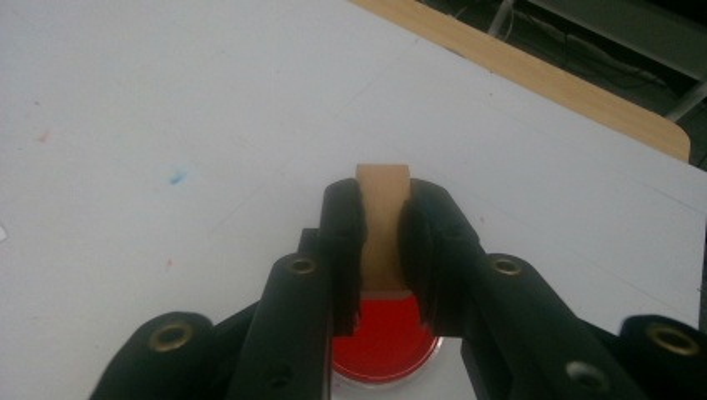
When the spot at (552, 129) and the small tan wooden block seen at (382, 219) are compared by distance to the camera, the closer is the small tan wooden block seen at (382, 219).
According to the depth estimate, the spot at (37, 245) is 20.0 centimeters from the camera.
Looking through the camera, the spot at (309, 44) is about 33.5 centimeters away.
